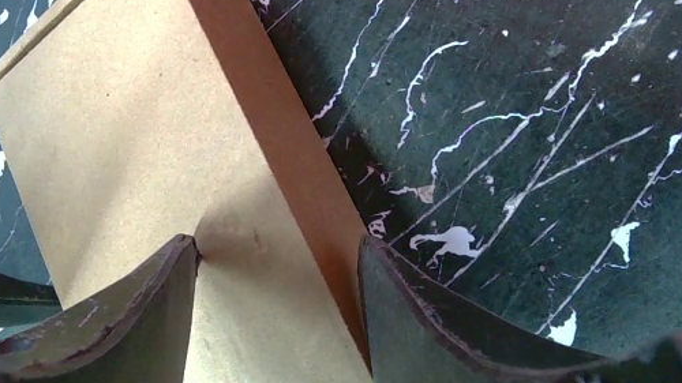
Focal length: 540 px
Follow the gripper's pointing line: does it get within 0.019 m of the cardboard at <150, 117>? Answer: No.
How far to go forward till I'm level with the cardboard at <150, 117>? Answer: Approx. 1.4 in.
